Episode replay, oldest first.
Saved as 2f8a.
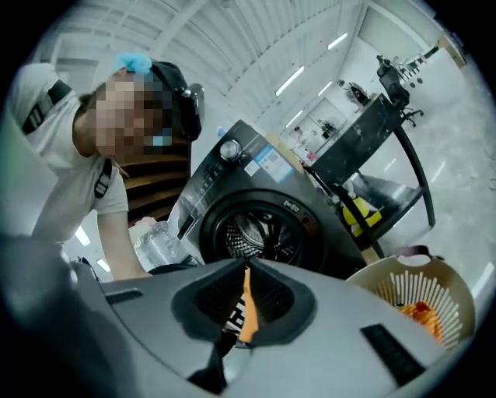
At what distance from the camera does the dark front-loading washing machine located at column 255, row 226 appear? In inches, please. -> 34.3
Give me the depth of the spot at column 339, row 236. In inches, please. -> 12.6
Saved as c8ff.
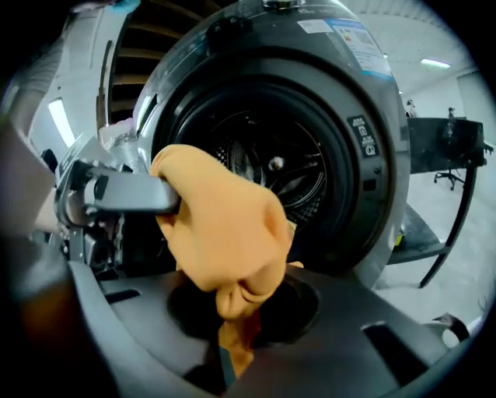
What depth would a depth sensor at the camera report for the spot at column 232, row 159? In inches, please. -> 26.6
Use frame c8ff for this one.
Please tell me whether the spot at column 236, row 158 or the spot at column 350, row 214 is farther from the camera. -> spot at column 236, row 158
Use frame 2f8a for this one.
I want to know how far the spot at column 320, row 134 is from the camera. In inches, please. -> 159.0
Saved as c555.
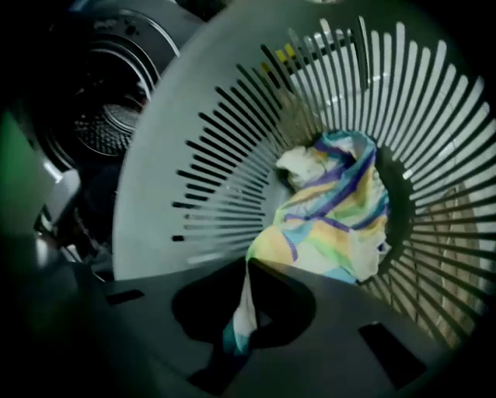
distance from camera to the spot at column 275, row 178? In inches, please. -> 11.0
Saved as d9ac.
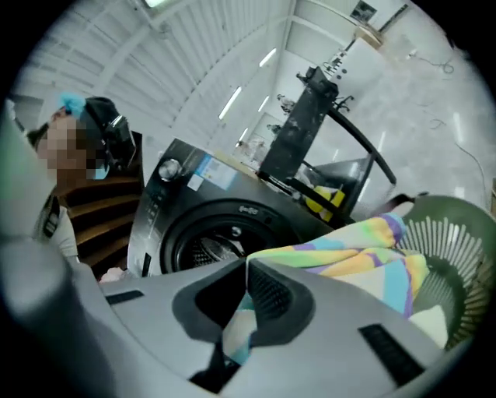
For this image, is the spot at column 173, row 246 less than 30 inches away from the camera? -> Yes
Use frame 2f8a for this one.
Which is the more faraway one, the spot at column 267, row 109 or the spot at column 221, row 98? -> spot at column 267, row 109
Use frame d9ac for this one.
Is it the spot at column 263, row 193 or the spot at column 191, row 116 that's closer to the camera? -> spot at column 263, row 193
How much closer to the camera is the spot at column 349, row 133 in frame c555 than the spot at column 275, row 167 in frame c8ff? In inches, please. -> 17.2
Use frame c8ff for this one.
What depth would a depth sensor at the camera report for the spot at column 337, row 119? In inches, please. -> 4.2
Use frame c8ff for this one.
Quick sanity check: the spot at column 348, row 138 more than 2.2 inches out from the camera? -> Yes
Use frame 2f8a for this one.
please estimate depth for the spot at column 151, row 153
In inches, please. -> 51.5
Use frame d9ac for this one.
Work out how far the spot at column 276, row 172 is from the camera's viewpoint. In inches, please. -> 18.5
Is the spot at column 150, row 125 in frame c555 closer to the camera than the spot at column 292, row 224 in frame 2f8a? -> Yes
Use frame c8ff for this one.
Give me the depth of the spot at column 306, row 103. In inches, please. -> 4.4
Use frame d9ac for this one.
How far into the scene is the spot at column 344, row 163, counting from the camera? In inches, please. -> 26.8
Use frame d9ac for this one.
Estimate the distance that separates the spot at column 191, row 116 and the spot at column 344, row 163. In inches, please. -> 119.6
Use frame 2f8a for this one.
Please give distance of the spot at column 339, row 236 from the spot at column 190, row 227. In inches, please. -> 22.1
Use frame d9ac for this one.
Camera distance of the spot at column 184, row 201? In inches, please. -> 12.1
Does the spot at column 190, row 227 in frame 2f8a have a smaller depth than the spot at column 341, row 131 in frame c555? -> No
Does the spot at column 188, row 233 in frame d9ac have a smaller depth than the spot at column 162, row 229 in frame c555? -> No
